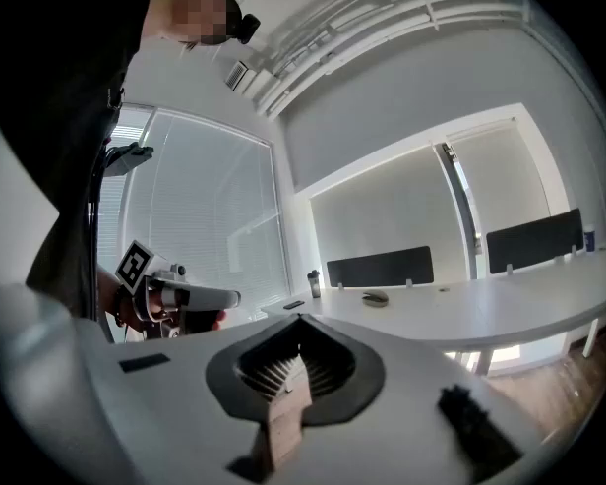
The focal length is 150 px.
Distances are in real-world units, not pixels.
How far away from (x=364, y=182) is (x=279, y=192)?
821 mm

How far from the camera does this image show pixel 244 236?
1.115 meters

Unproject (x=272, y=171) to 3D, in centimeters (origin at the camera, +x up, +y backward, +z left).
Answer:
(74.8, -145.8, 32.7)

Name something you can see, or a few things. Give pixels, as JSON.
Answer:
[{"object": "glasses case", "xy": [376, 298]}]

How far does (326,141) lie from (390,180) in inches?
30.02

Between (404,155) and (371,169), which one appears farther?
(371,169)

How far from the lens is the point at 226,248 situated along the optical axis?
99.9cm

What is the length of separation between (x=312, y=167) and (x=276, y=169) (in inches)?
14.92

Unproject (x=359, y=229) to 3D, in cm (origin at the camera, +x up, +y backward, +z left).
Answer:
(11.4, -128.6, -50.9)

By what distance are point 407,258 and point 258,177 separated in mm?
1407

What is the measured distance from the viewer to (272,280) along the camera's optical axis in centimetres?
120.7

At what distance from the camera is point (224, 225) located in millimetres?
1019

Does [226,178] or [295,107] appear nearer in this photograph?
[226,178]

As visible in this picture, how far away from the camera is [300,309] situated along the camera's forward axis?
0.902 m

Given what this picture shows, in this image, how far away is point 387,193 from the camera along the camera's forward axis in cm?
111.7

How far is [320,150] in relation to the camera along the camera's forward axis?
1392 millimetres

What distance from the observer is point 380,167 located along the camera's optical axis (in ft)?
3.756

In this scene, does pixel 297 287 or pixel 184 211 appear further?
pixel 297 287
